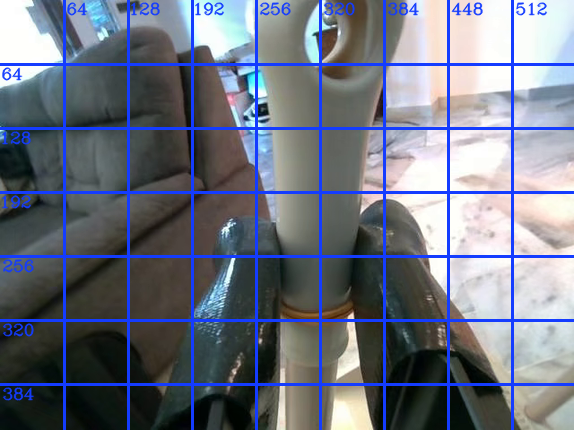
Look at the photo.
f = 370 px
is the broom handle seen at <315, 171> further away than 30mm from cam Yep
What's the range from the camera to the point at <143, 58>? Roughly 892mm from the viewpoint.
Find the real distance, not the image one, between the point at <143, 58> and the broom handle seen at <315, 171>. Roughly 969mm in a straight line.
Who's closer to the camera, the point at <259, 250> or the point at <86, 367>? The point at <259, 250> is closest.
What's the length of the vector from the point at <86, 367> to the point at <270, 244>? ~881mm
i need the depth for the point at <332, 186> It's roughly 75mm from the lens.
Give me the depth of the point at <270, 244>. Close to 84mm.
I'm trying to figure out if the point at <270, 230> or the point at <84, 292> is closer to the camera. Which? the point at <270, 230>
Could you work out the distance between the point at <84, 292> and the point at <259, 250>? About 882mm.
